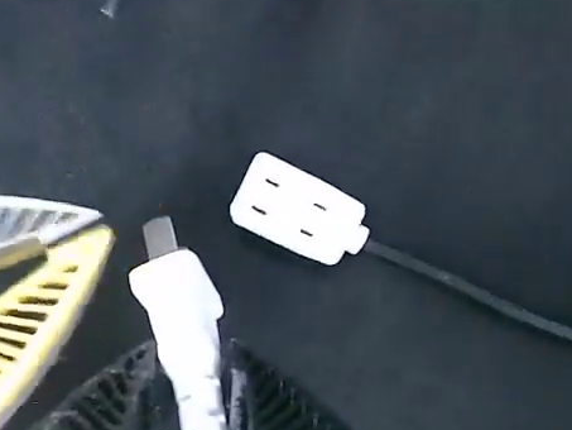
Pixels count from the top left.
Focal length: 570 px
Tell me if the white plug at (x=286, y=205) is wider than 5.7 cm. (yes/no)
No
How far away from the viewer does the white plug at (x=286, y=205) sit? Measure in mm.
Approximately 222 mm
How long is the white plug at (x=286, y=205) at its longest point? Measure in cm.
Approximately 5.4 cm
